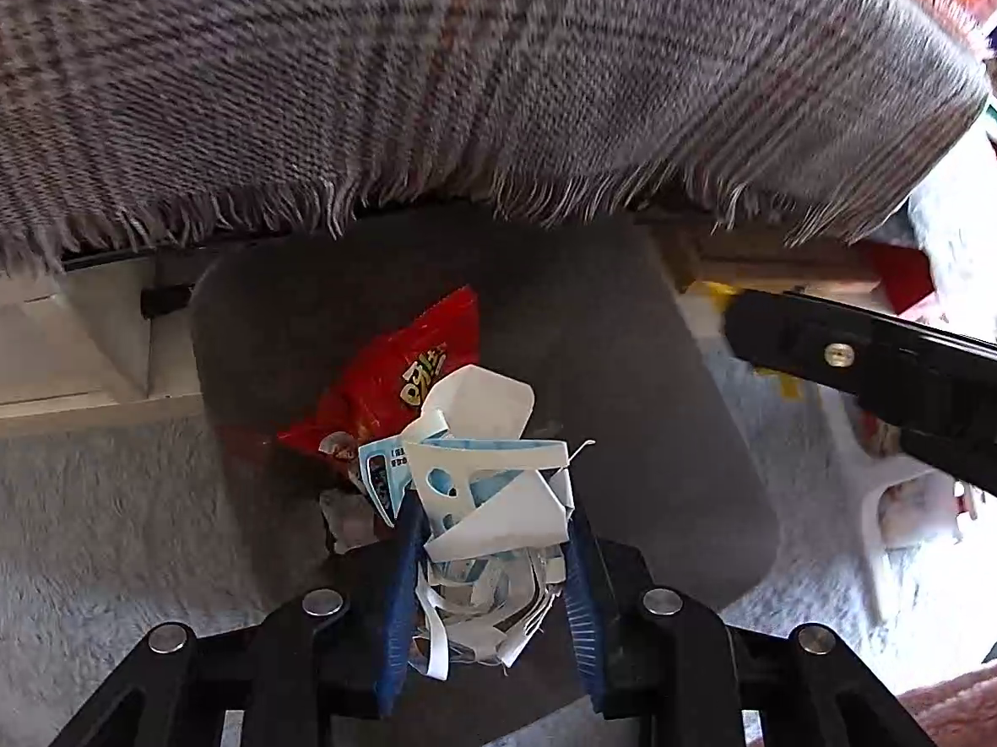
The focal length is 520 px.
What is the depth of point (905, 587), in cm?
47.3
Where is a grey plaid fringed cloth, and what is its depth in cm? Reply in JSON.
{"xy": [408, 25], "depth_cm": 10.6}
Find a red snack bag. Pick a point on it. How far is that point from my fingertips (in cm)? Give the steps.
Where the fingertips would meet: pixel (493, 510), depth ≈ 13.1 cm
Red snack bag: pixel (393, 379), depth ≈ 26.8 cm
Ahead = object depth - fingertip depth = 26.8 - 13.1 = 13.7 cm
Right of the fingertips ≈ -5.2 cm
Down from the fingertips ≈ -3.2 cm
Straight-line distance = √(ahead² + right² + down²) = √(13.7² + (-5.2)² + (-3.2)²) = 15.0 cm
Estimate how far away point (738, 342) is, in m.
0.118
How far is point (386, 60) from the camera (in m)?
0.115
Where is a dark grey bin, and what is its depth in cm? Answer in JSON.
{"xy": [662, 421], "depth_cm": 20.1}
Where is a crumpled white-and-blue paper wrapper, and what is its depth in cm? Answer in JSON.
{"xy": [483, 487], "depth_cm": 11.8}
